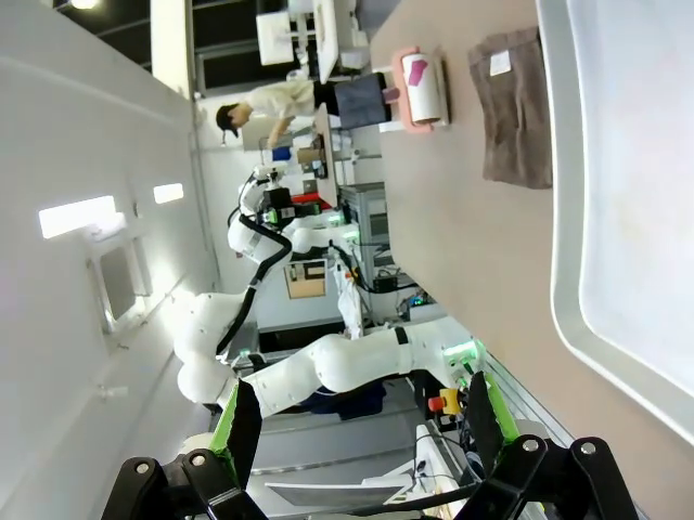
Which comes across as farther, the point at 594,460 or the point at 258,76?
the point at 258,76

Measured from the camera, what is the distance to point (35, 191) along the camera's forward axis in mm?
2129

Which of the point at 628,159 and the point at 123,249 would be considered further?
the point at 123,249

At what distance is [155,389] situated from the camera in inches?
133.41

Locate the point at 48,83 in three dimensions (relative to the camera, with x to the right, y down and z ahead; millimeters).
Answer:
(-2248, -1459, 2198)

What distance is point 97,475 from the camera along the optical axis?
2.226 metres

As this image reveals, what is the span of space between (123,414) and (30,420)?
3.513 feet

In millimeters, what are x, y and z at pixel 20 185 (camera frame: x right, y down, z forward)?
(-2113, -576, 1960)

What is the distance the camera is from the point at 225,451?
98 millimetres

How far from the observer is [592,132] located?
0.271m

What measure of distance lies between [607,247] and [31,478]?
107.55 inches

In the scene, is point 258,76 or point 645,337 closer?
point 645,337

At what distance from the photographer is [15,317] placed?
182.7cm

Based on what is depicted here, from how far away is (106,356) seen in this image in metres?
2.751

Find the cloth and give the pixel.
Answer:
(516, 108)

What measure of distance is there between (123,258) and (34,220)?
1.179 m

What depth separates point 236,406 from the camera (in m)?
0.116

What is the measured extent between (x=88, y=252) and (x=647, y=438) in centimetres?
339.0
